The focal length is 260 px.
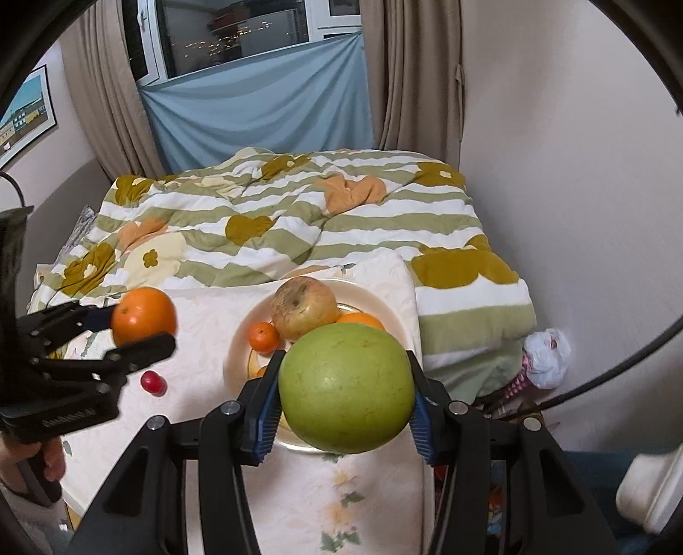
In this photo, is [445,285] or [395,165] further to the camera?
[395,165]

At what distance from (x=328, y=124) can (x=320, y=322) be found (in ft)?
4.449

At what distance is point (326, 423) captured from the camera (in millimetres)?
77

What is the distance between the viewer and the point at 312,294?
0.261m

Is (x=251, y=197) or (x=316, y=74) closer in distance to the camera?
(x=251, y=197)

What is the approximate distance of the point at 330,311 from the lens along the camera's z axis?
263 millimetres

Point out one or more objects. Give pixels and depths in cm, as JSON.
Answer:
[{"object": "cloth", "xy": [205, 316], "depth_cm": 34.0}, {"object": "orange", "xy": [142, 316], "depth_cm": 13.4}, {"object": "small red fruit", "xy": [153, 382], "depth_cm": 25.3}, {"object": "plate", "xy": [237, 358], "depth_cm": 27.0}, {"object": "big green fruit", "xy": [347, 379], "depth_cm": 7.9}, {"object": "crumpled bag", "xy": [546, 354], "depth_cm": 49.8}]

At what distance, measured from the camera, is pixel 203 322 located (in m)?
0.332

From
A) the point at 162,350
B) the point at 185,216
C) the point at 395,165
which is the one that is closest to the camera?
the point at 162,350

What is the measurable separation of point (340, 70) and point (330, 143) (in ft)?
1.447

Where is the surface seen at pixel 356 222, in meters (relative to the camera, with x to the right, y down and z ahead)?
(0.043, -0.204, 0.756)

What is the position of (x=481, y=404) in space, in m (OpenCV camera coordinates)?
(0.405, 0.327, 0.632)

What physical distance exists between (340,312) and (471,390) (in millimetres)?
426

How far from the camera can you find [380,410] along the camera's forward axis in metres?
0.078

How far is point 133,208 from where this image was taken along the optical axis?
835 millimetres

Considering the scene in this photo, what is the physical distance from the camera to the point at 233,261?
23.89 inches

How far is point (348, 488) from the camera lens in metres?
0.195

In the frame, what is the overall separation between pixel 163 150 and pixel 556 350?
6.913 feet
